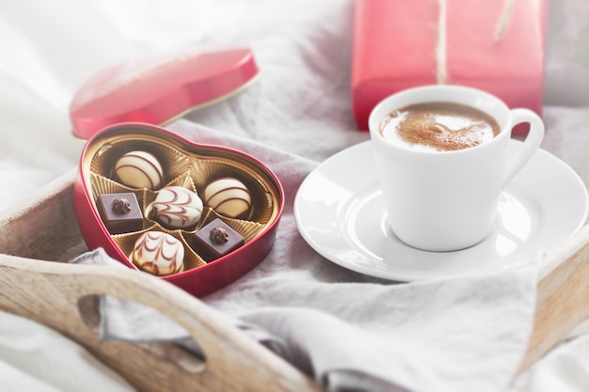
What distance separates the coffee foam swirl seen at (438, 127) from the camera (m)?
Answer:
0.571
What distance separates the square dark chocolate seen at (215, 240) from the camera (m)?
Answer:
0.559
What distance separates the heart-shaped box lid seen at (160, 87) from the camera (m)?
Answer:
0.683
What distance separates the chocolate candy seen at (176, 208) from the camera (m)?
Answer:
0.576
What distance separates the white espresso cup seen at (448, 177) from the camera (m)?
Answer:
0.541
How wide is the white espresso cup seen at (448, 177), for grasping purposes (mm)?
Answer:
78
